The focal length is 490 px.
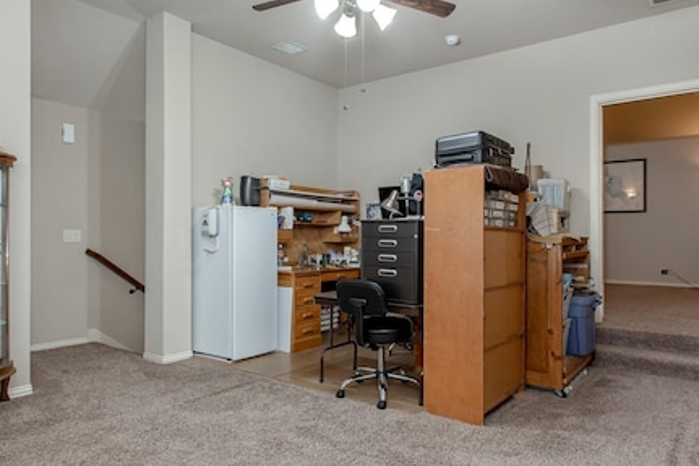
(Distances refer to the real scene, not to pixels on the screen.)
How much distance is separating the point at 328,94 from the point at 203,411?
452 cm

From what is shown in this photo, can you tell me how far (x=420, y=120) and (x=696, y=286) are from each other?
18.8 ft

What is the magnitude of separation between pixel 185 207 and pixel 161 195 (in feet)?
0.84

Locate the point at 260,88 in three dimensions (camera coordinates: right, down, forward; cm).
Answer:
(-101, -163, 555)

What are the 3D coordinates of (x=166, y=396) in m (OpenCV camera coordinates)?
(-1.31, 1.17, 3.47)

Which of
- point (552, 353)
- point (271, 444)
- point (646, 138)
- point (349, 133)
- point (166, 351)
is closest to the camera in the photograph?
point (271, 444)

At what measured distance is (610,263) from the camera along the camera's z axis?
9.06 metres

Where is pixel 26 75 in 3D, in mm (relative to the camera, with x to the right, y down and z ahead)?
(-2301, -1120, 3459)

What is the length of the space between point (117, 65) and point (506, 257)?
4.13 metres

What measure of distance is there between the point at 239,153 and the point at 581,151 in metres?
3.46

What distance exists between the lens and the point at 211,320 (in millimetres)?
4562

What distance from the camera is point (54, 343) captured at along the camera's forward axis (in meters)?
5.04

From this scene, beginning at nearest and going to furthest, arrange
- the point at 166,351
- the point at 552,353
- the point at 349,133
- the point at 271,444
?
the point at 271,444 → the point at 552,353 → the point at 166,351 → the point at 349,133

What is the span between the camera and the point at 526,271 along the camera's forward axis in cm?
365

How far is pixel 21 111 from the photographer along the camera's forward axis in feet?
11.3

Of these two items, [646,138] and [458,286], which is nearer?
[458,286]

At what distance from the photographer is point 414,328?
3657 mm

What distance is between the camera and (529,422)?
3030 millimetres

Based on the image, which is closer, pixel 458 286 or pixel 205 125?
pixel 458 286

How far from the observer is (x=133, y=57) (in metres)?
4.82

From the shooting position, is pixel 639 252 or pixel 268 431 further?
pixel 639 252

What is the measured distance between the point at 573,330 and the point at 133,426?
3230mm

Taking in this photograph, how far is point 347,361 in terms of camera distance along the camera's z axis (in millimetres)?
4517
